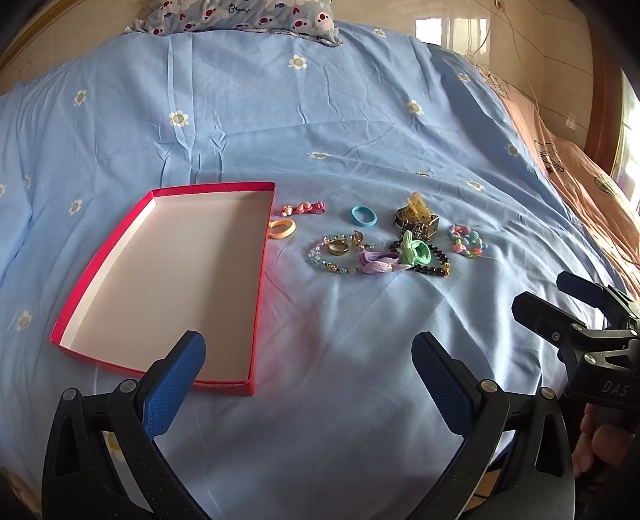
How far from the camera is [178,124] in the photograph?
1.384 ft

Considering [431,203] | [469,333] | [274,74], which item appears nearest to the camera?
[469,333]

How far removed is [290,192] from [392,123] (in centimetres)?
38.1

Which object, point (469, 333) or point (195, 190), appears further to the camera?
point (195, 190)

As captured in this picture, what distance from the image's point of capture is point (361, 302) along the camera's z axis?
0.212 metres

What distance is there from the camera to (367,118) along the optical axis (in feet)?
1.709

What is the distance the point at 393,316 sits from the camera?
196 millimetres

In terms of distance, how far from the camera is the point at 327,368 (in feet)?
0.550

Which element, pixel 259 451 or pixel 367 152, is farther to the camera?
pixel 367 152

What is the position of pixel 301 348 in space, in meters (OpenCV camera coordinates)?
(-0.006, 0.066, 0.183)

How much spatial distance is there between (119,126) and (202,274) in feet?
1.588

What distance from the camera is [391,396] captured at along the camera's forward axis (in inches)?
5.67

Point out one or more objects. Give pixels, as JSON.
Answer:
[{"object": "red tray", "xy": [252, 318]}]

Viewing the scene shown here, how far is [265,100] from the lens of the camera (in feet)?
1.585

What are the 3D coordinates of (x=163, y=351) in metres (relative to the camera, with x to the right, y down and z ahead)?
(-0.124, 0.075, 0.176)

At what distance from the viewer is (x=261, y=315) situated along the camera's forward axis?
20.9 centimetres

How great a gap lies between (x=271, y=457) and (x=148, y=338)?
147mm

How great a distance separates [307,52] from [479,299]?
0.659 metres
